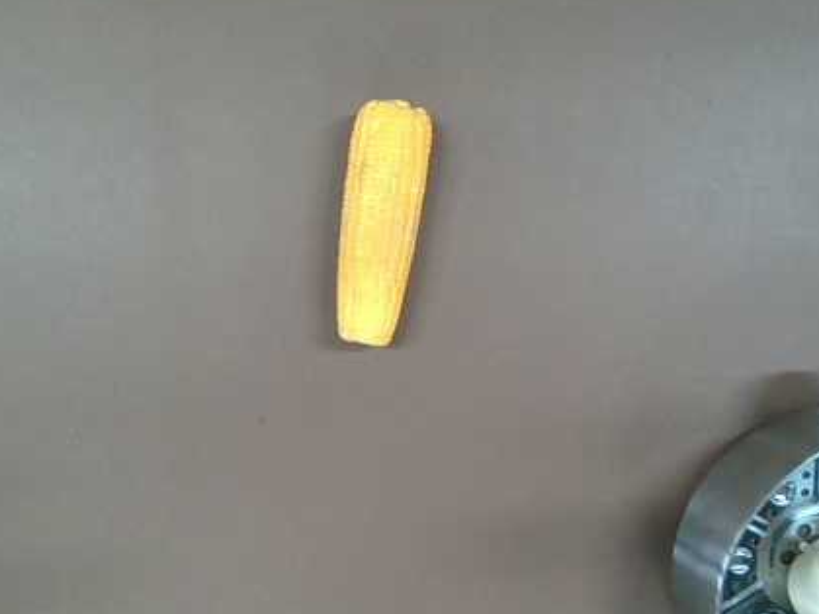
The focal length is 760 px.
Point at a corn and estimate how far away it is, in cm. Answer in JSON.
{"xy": [387, 157], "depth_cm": 46.8}
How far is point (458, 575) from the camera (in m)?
0.574
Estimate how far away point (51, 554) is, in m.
0.552
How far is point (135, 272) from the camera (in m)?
0.516
